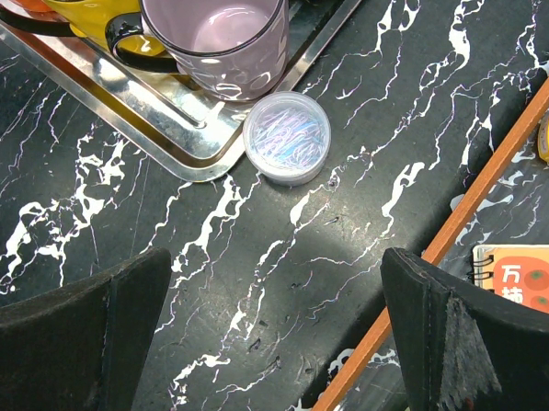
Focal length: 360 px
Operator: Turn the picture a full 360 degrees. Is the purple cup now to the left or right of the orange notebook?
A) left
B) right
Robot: A) left
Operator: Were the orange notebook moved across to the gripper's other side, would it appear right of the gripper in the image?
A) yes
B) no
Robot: B) no
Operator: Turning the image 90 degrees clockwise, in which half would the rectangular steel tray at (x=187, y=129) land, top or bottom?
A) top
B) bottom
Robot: A) top
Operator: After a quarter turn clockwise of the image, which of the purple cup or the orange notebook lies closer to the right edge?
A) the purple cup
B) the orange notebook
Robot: A) the purple cup
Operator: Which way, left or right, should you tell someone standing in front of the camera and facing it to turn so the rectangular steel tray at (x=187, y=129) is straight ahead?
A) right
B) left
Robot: A) right
